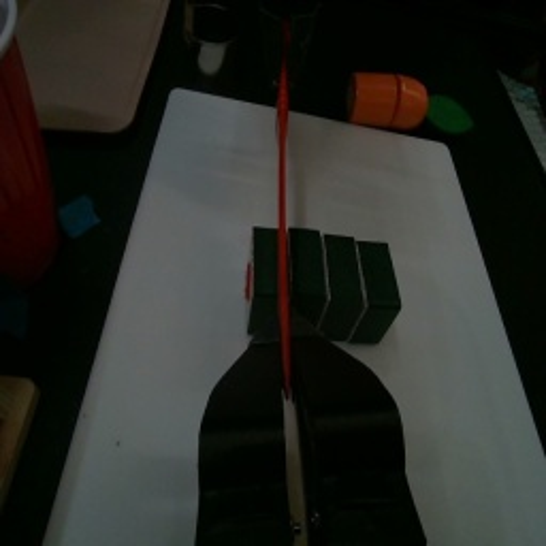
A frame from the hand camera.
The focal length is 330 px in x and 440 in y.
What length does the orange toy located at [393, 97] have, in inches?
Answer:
Along its longest axis, the orange toy located at [393, 97] measures 3.1 in.
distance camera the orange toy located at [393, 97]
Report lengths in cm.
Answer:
Relative to the camera, the orange toy located at [393, 97] sits at a depth of 31.0 cm.
